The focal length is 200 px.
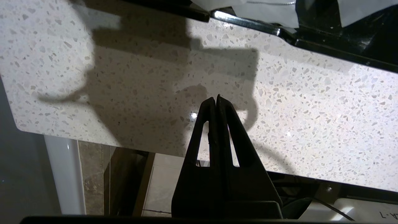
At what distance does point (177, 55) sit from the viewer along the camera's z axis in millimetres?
154

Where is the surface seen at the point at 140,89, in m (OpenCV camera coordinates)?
(-0.048, -0.021, 0.169)

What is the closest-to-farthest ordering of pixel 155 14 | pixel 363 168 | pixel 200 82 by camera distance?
1. pixel 155 14
2. pixel 200 82
3. pixel 363 168

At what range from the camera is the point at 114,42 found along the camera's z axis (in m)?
0.148

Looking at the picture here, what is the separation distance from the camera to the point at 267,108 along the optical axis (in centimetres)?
17.9

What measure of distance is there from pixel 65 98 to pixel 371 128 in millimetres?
282

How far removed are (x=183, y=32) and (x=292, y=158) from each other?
6.54 inches

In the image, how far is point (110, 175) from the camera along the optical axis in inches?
27.22

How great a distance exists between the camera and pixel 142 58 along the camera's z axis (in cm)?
15.5

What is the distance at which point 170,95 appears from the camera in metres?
0.172

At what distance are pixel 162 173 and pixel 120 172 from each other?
0.517 meters

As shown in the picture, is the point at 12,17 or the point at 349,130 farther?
the point at 349,130

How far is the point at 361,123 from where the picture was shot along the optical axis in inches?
7.47

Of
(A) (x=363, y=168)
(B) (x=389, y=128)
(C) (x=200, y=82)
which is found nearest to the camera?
(C) (x=200, y=82)

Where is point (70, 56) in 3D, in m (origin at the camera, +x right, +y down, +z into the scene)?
(-0.098, -0.044, 0.153)

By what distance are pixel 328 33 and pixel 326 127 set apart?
0.094 m

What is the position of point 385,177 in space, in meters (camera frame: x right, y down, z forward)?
(0.216, 0.074, 0.232)

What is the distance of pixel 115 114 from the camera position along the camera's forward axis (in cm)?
18.3

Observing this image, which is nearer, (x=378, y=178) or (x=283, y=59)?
(x=283, y=59)

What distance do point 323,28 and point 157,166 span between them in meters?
1.339

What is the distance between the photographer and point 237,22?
13.9 centimetres

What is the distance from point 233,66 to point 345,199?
412 mm
